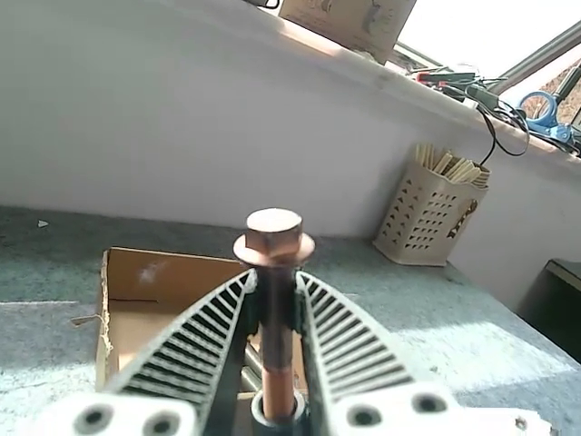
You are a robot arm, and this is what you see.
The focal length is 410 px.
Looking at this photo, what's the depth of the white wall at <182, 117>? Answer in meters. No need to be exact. It's 0.47m away.
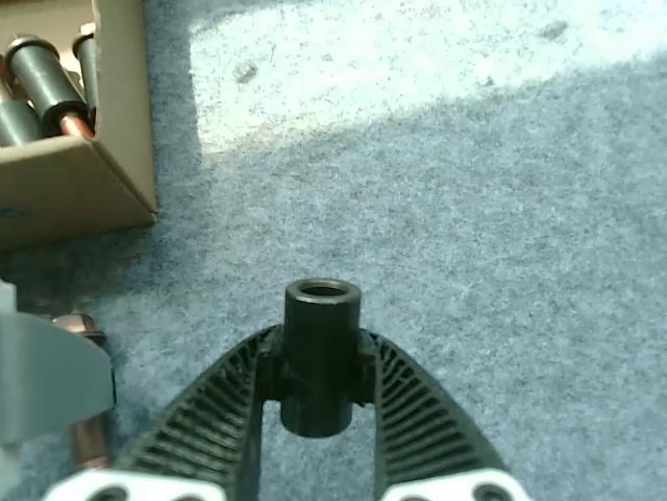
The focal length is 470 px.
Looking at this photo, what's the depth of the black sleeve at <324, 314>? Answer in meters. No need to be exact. It's 0.11m away.
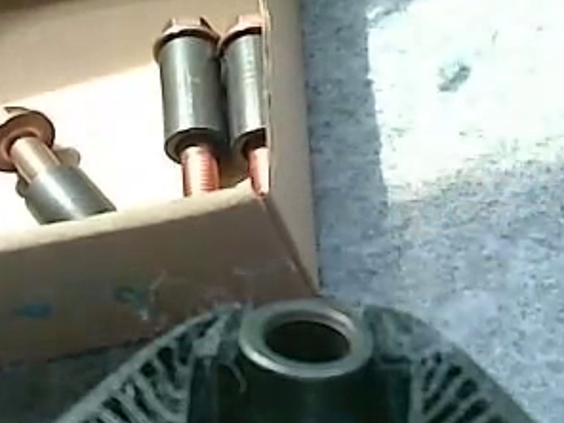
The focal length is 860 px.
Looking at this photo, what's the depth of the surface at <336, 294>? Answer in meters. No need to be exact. It's 0.21m away.
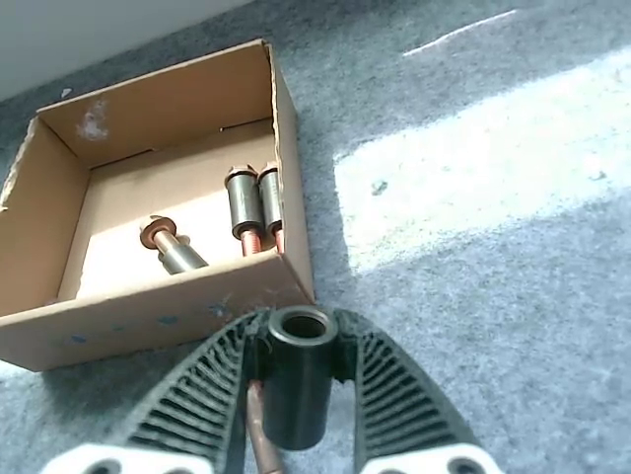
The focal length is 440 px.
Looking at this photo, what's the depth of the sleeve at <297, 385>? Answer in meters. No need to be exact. It's 0.11m away.
